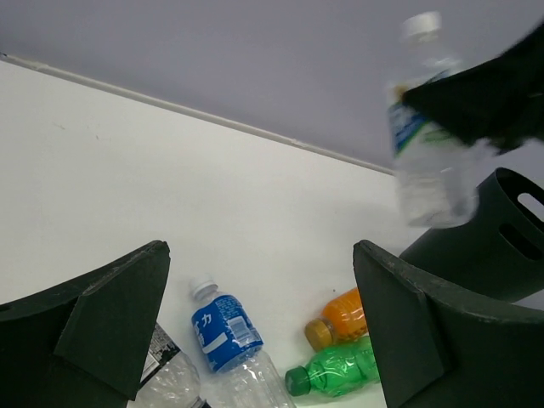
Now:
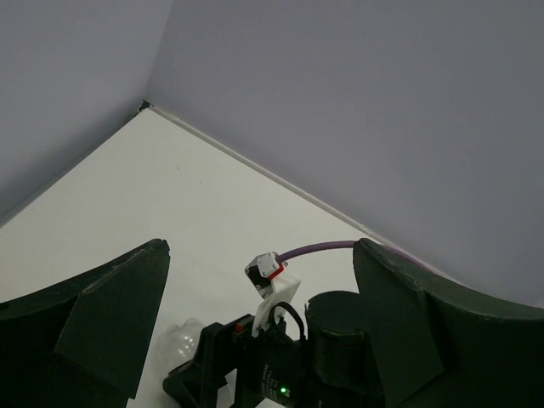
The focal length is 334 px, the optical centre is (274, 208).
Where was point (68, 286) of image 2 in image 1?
on the gripper
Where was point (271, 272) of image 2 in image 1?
moved
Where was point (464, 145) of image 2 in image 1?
[379, 26]
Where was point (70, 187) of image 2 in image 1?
out of view
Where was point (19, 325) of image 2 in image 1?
on the gripper
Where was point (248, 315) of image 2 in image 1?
moved
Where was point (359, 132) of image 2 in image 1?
[265, 35]
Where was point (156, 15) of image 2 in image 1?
out of view
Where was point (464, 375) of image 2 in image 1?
on the gripper
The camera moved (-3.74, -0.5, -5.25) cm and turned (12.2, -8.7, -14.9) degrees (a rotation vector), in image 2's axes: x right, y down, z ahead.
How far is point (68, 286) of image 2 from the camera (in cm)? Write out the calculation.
Same point in image 1: it moves with the camera, so can't triangulate
Depth ~ 9.2 cm
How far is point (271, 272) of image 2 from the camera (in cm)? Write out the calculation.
Same point in image 1: it moved, so can't triangulate
Depth ~ 30.4 cm
